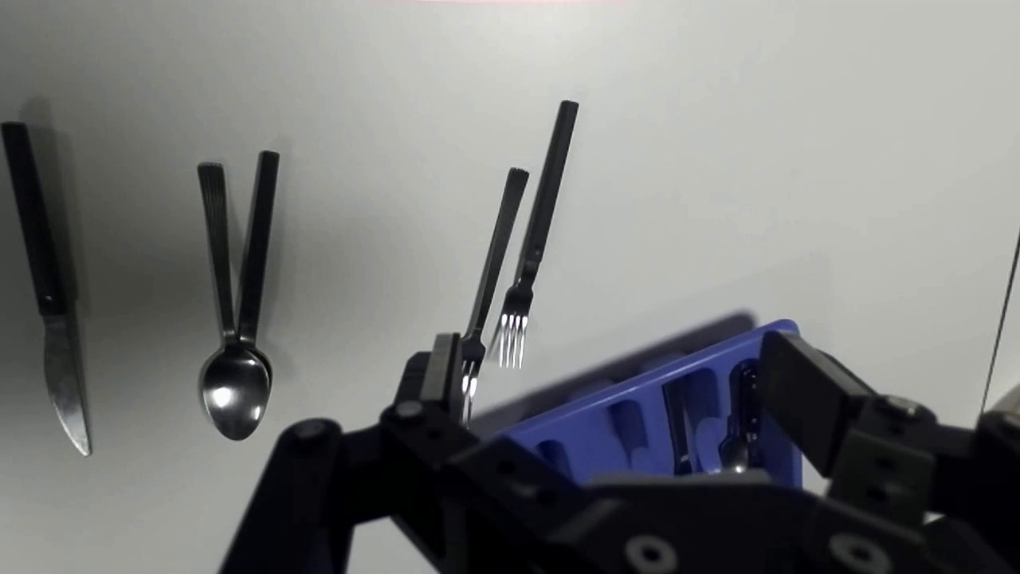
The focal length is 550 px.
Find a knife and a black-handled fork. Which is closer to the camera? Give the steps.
Knife: at (51, 296), depth ≈ 32.8 cm
Black-handled fork: at (511, 329), depth ≈ 42.3 cm
Comparison: 32.8 < 42.3
Closer to the camera: knife
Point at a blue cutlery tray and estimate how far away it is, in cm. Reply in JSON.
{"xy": [646, 427], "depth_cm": 44.4}
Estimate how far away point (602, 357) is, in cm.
45.6
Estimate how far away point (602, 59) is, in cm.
36.4
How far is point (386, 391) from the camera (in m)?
0.416
